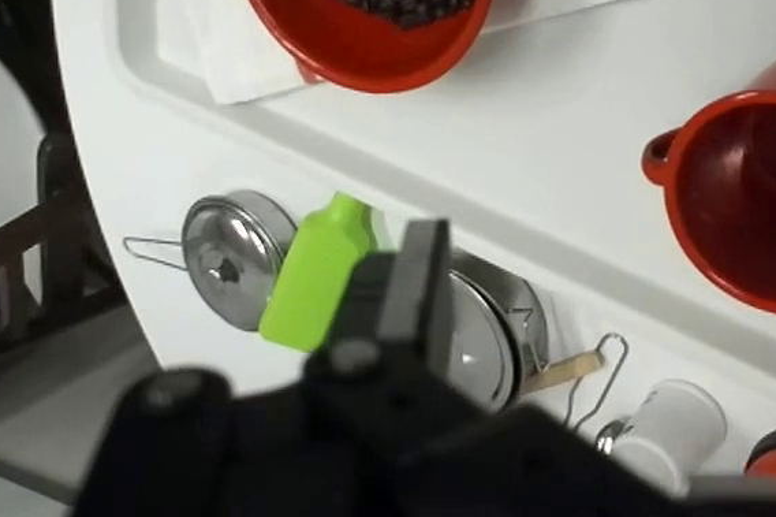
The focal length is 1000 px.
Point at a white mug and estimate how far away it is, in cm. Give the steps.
Location: (676, 427)
Endpoints: (638, 410), (705, 459)
Apparent size = sqrt((705 - 638)**2 + (459 - 410)**2) = 83 px
Actual size ~ 4.1 cm
Depth = focal length * actual size / apparent size = 1000 * 4.1 / 83 = 49.4 cm
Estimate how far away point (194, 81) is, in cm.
63.2
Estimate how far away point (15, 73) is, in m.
1.408
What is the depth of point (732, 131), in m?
0.422
